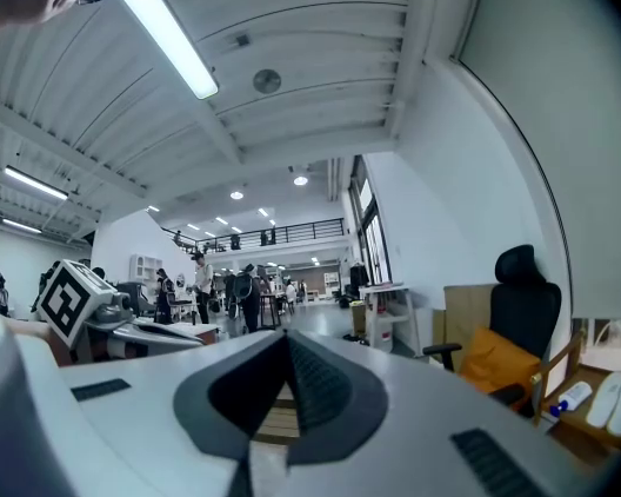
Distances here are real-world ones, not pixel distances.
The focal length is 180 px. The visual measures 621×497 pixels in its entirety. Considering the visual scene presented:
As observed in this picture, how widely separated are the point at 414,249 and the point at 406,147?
45.07 inches

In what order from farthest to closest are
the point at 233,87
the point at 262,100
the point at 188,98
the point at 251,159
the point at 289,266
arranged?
1. the point at 289,266
2. the point at 251,159
3. the point at 262,100
4. the point at 233,87
5. the point at 188,98

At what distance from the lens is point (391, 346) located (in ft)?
6.018

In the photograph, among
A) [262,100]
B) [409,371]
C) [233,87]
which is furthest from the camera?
[262,100]

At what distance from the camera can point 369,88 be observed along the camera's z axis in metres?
1.410

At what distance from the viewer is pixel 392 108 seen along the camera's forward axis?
5.215 ft

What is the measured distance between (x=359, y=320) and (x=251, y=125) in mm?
3053

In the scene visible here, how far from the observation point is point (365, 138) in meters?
1.901

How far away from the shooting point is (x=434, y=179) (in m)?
1.376

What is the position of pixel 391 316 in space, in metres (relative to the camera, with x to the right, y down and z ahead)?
(0.858, 0.711, 1.765)

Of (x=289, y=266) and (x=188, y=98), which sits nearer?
(x=188, y=98)

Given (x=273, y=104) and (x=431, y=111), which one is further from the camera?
(x=273, y=104)

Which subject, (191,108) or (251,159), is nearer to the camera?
(191,108)

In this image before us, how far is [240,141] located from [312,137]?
0.887 m

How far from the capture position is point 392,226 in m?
2.575

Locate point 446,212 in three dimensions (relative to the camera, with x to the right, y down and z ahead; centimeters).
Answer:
(114.5, -29.0, 130.6)

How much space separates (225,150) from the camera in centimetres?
174.7

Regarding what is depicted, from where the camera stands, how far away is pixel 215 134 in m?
1.490

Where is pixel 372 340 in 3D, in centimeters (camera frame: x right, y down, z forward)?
(66.9, 97.8, 175.3)

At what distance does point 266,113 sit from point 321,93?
60.5 cm

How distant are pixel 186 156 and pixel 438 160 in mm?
2767

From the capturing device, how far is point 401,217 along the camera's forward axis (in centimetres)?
221.2

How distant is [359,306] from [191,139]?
10.788 feet
